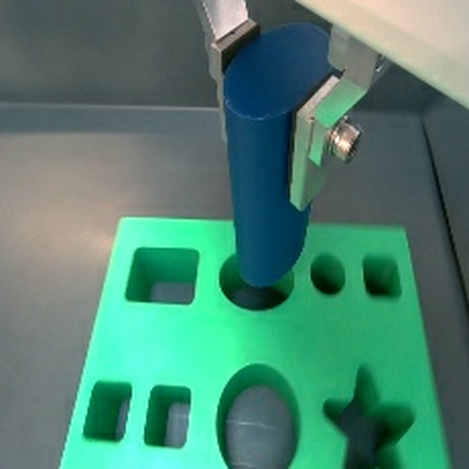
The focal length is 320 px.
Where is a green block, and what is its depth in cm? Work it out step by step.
Location: (348, 325)
Edge pixels: (90, 350), (425, 350)
Span in pixels = 425 - 90 = 335 px
Real span ≈ 22.6 cm
Depth = focal length * real span / span in pixels = 320 * 22.6 / 335 = 21.6 cm
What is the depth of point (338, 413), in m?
0.21
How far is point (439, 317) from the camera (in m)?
0.27
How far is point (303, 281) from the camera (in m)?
0.23
